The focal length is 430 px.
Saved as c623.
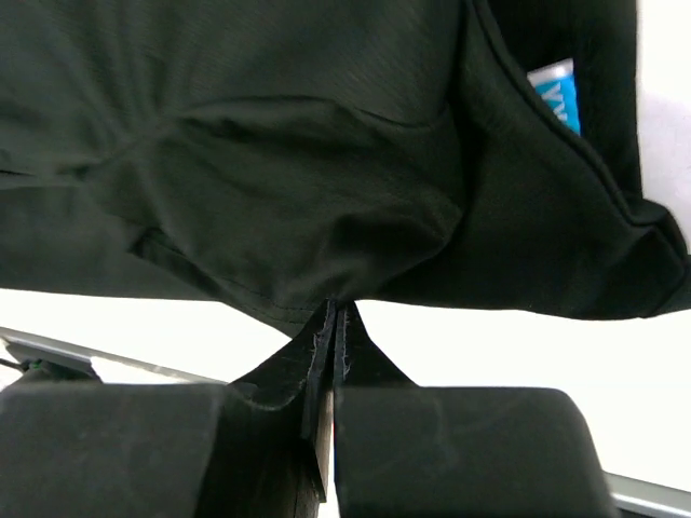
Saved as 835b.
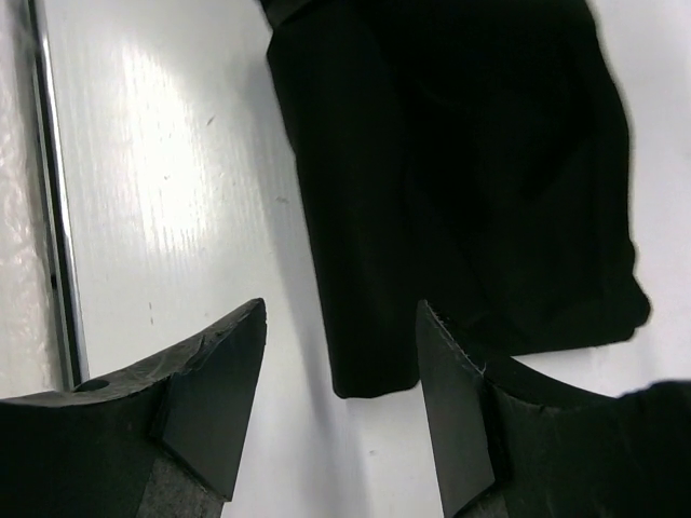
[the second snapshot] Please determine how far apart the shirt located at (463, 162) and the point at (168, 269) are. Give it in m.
Somewhere around 0.173 meters.

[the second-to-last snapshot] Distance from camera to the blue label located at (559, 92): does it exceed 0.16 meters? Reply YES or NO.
NO.

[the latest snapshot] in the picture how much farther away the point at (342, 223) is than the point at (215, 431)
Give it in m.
The point at (342, 223) sits 0.104 meters further back.

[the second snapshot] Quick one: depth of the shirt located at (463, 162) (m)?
0.245 meters or so.

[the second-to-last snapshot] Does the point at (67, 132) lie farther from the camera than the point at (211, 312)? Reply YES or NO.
NO.

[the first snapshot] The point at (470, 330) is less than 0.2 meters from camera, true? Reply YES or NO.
YES.

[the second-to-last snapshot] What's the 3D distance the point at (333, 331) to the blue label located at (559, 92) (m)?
Roughly 0.083 meters in a straight line.

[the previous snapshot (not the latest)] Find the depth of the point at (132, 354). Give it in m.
Depth: 0.365 meters.

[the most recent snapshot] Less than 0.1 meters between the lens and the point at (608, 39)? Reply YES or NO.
NO.

